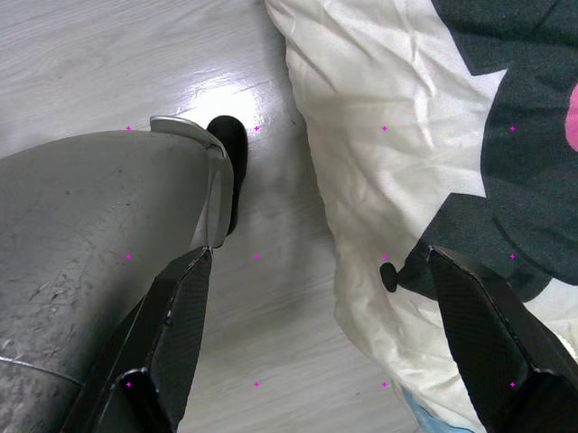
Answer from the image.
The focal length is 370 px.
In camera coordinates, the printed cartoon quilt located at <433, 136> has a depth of 6.4 inches.
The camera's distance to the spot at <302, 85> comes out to 8.6 inches.
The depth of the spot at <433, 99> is 6.3 inches.
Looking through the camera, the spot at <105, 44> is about 21.7 inches away.
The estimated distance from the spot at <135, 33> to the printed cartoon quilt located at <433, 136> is 21.5 inches.
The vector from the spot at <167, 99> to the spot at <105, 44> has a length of 4.7 inches.
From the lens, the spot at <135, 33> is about 21.8 inches away.
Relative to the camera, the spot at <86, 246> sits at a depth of 3.9 inches.
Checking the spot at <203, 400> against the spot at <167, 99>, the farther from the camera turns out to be the spot at <203, 400>.
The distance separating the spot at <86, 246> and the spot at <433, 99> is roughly 5.7 inches.
